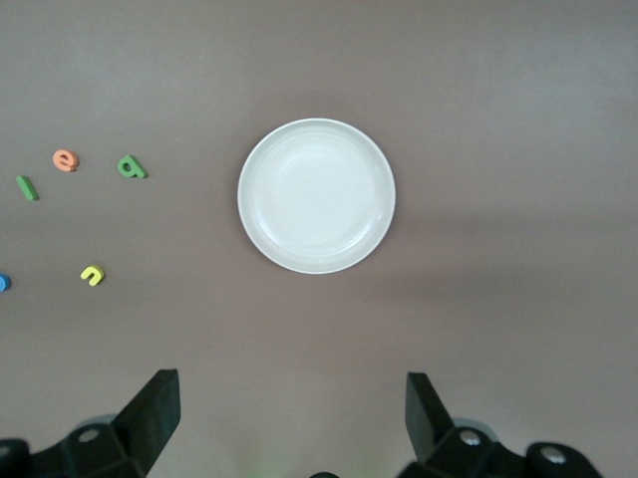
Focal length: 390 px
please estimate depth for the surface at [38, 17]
About 0.449 meters.

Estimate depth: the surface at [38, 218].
Roughly 0.511 meters from the viewpoint.

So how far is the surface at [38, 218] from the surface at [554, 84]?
Just about 0.692 meters.

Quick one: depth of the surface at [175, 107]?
The surface at [175, 107] sits about 0.477 meters away.

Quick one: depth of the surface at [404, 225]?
Somewhere near 0.522 meters.

